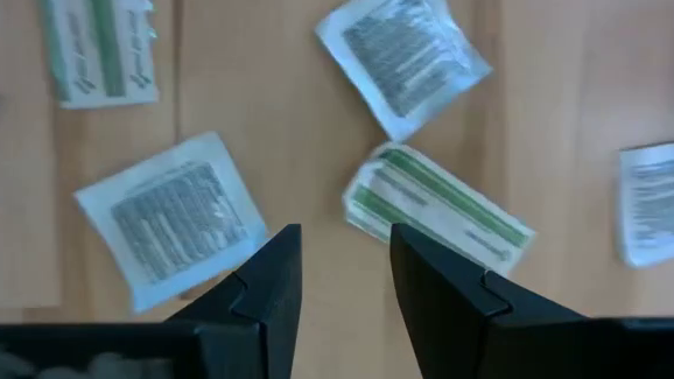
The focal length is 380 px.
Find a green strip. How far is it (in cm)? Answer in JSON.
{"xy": [399, 159], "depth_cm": 16.1}
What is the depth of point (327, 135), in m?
0.155
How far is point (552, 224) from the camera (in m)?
0.177
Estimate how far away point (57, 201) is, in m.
0.141
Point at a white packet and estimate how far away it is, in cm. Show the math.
Pixel: (392, 36)
Edge pixels: (355, 85), (452, 17)
Apparent size = √((452 − 355)² + (85 − 17)²) = 118 px
Actual size ≈ 5.1 cm
Depth = focal length × actual size ÷ apparent size = 380 × 5.1 ÷ 118 = 16.4 cm
